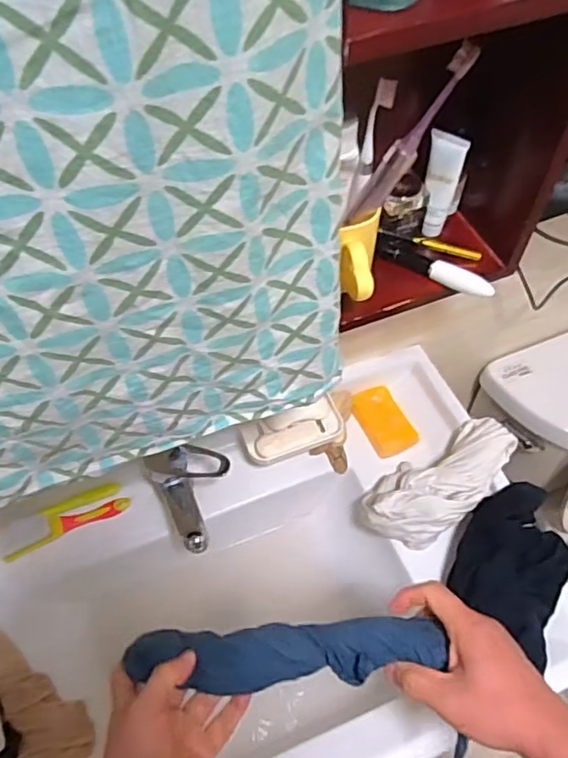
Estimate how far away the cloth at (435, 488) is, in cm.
77.8
